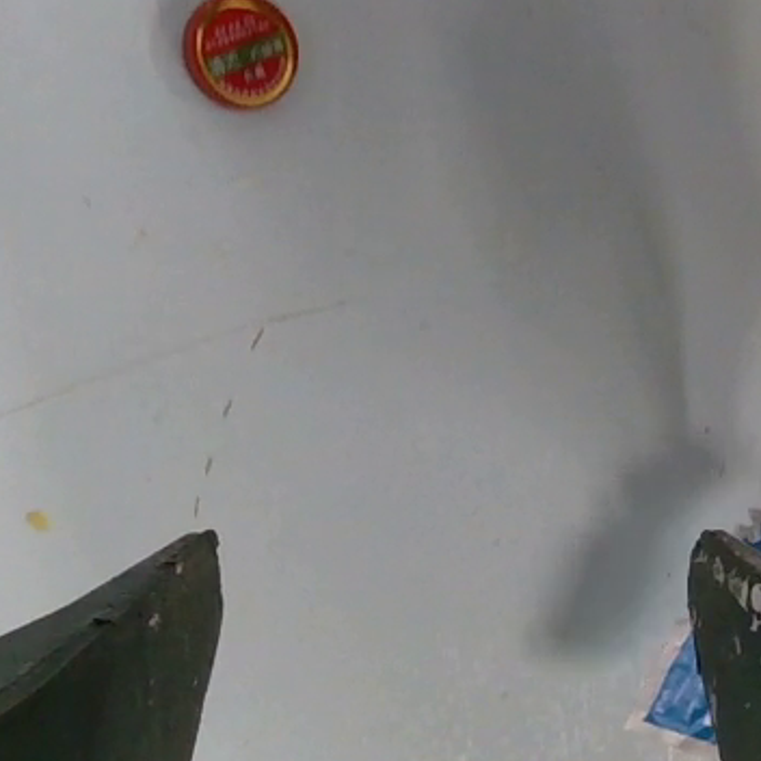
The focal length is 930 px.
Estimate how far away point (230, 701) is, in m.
0.26
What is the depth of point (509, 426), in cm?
28.3
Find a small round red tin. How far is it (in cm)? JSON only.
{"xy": [238, 46], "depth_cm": 21.2}
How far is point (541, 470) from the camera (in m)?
0.29
